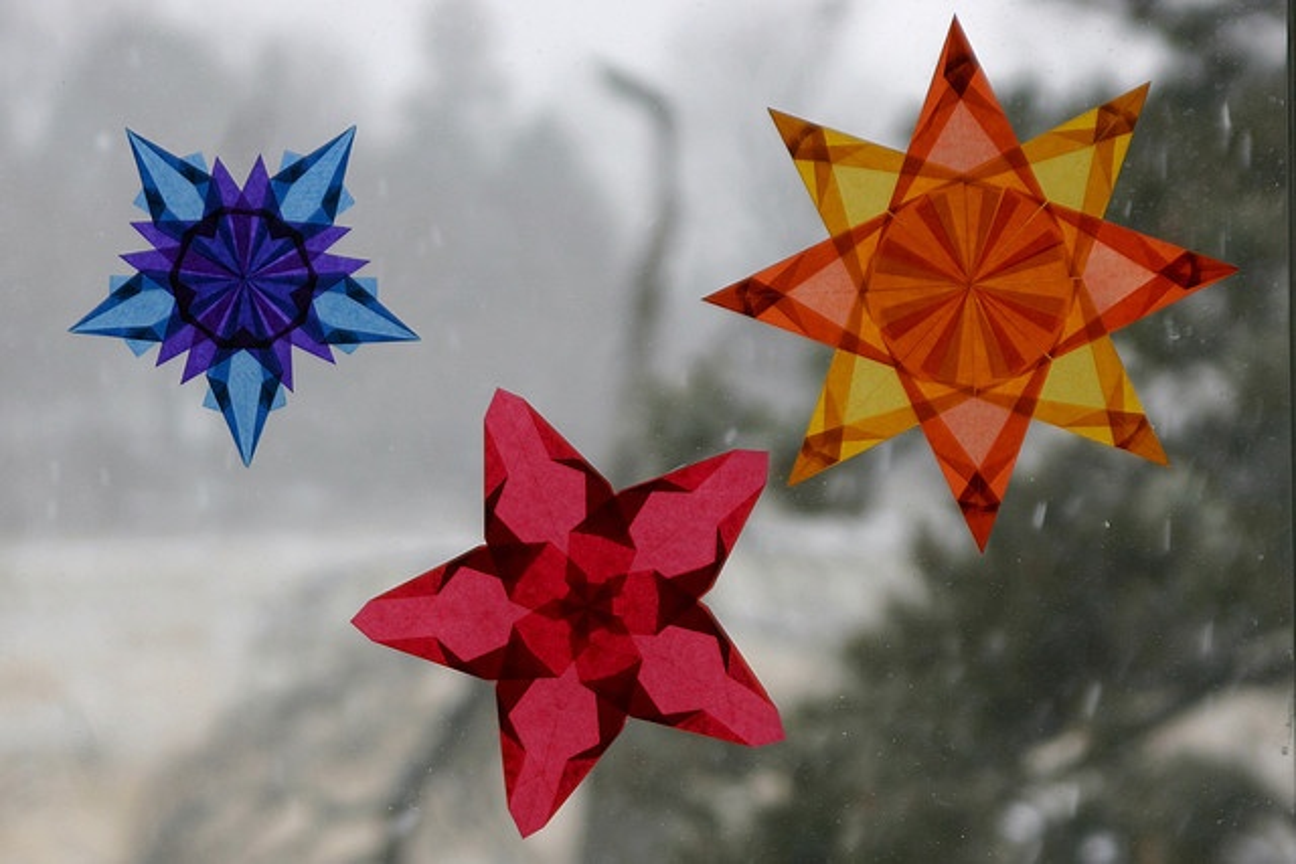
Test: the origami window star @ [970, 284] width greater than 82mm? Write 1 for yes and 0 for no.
1
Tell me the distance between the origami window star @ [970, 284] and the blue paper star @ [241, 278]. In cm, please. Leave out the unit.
27.3
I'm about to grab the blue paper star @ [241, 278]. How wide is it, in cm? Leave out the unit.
11.0
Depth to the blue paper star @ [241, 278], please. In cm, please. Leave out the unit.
80.7
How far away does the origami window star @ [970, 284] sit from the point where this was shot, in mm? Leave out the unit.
830
